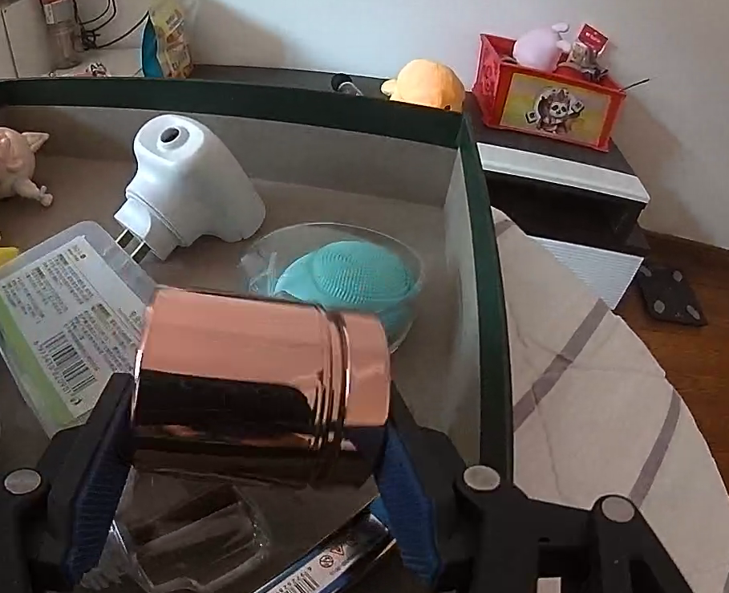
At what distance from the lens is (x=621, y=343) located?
213 mm

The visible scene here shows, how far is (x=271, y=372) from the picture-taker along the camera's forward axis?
0.316ft

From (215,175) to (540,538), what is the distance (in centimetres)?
17.0

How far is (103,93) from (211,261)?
0.122 meters

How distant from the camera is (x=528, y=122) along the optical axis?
1.039 m

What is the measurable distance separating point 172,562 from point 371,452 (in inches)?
2.72

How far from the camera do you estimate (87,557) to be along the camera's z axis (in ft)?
0.211

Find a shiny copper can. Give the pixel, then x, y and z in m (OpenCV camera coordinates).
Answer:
[257,379], at (-0.021, 0.017, 0.095)

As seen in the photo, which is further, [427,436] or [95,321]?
[95,321]

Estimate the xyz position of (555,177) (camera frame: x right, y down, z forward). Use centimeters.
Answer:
(40.5, -23.2, 95.3)

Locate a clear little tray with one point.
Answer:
(193, 540)

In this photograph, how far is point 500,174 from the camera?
939 millimetres

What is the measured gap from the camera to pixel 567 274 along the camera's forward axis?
24.1 centimetres

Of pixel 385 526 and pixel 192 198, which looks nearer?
pixel 385 526

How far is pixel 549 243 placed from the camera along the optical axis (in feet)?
3.383

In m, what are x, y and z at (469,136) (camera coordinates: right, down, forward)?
(0.050, -0.070, 0.211)

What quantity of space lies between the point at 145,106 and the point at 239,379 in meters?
0.203

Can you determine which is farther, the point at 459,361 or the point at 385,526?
the point at 459,361

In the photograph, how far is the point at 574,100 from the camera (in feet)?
3.257
